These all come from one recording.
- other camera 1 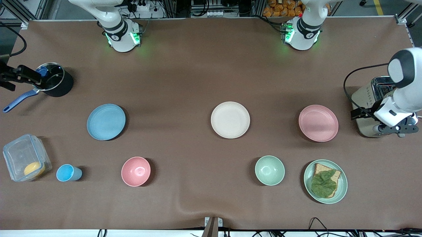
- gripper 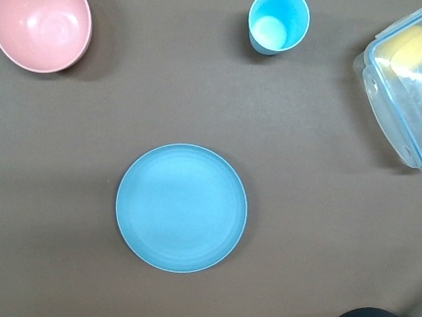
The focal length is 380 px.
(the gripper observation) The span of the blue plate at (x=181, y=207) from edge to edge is 20.4 cm.
